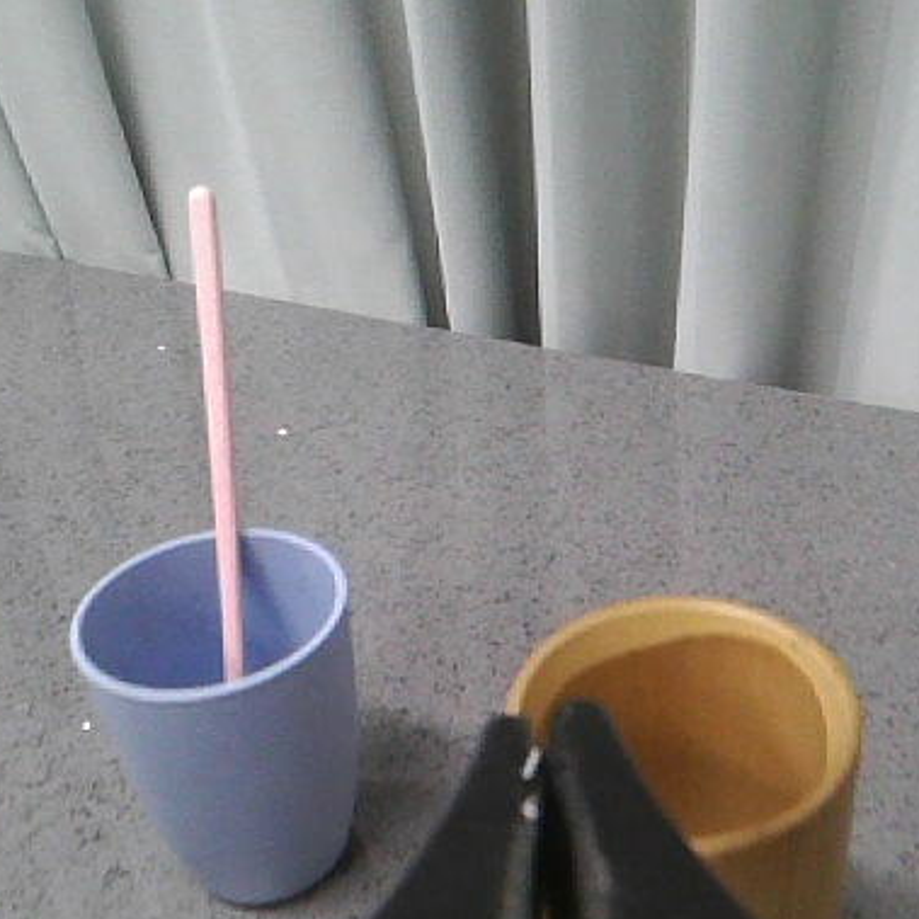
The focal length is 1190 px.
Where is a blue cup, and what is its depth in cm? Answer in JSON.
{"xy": [241, 767], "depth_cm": 33.4}
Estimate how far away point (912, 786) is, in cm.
41.7
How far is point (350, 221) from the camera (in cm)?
72.3
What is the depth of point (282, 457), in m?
0.62
